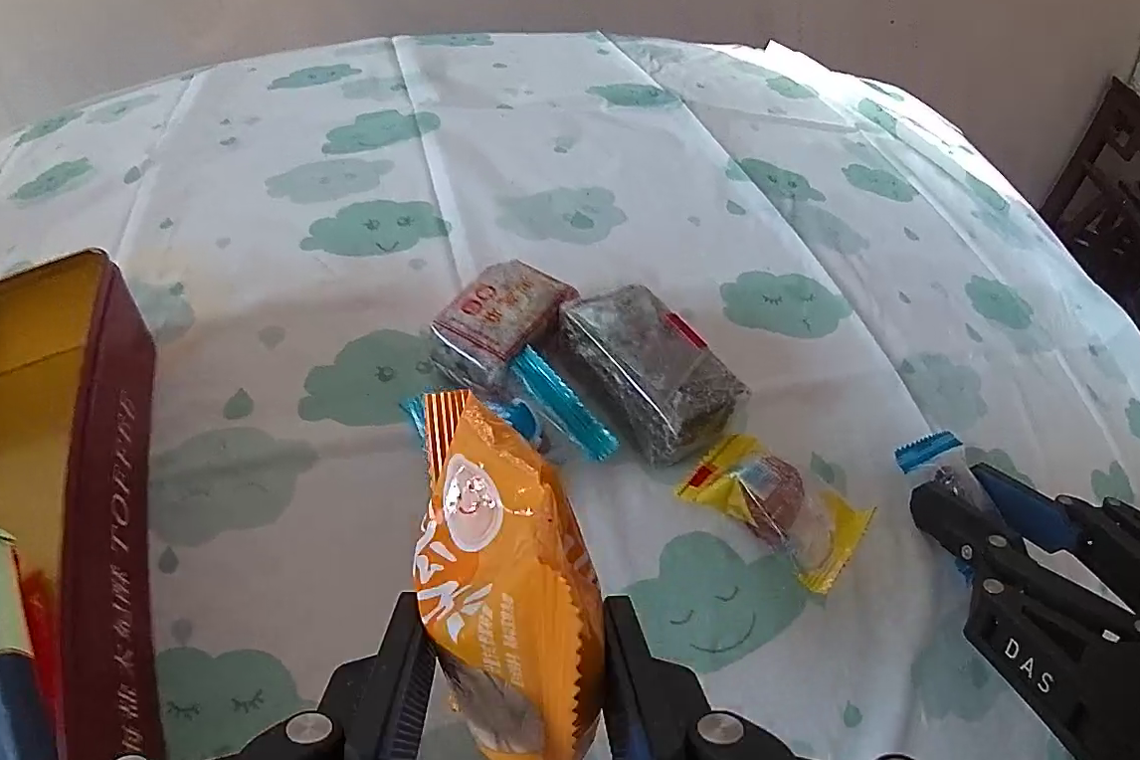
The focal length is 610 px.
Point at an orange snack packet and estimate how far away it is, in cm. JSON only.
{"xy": [506, 578], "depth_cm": 9.5}
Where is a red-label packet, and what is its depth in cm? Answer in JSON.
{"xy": [501, 319], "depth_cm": 20.3}
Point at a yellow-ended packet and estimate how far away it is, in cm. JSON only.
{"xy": [780, 508], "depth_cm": 17.3}
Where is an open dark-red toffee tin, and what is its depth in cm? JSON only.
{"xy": [108, 478], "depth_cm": 15.3}
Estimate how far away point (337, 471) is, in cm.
19.5
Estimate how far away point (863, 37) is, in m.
0.98
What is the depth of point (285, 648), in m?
0.16
